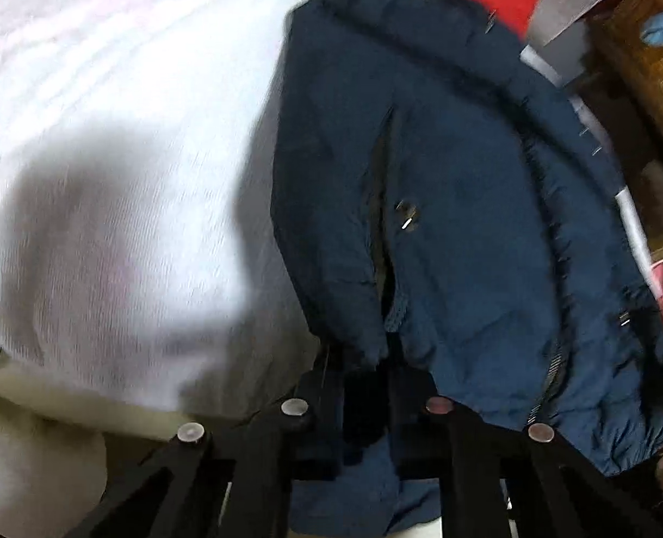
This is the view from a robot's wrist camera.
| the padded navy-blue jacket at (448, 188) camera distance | 0.19 metres |
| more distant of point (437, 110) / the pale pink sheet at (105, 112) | Point (437, 110) |
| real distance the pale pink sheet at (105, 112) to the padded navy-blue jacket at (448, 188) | 0.21 metres |
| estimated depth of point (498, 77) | 0.26 metres |
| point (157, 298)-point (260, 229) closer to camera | Point (157, 298) |
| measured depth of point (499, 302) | 0.18 metres |
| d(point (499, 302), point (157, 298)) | 0.19 metres |
